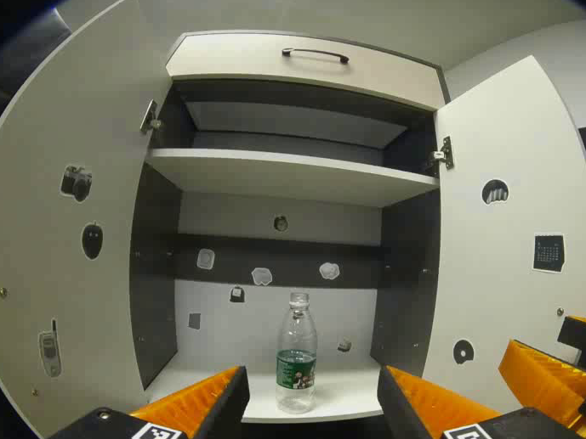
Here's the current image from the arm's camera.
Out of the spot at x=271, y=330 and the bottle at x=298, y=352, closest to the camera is the bottle at x=298, y=352.
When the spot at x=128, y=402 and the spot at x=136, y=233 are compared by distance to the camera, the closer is the spot at x=128, y=402.
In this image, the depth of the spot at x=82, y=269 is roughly 206 millimeters.
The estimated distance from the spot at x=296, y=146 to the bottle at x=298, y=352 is 512 millimeters.
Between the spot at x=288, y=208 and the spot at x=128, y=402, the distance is 530 millimeters.
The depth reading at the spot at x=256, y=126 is 592 millimeters.
